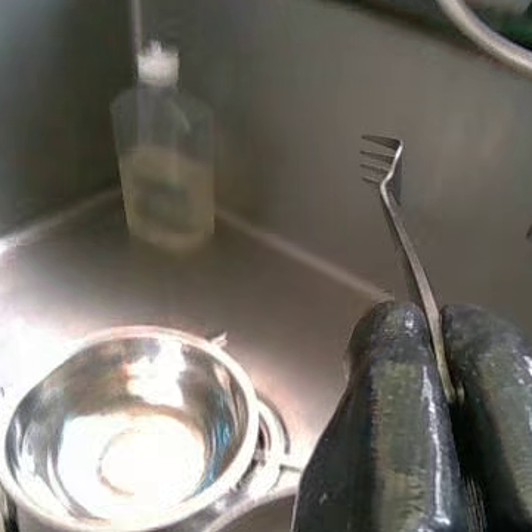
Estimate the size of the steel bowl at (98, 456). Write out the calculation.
True size: about 13.3 cm
Edges: (23, 507), (237, 364)
Size in the image = sqrt((237 - 23)^2 + (507 - 364)^2) = 257 px
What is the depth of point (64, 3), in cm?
43.5
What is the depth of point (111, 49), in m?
0.49
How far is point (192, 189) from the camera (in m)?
0.49
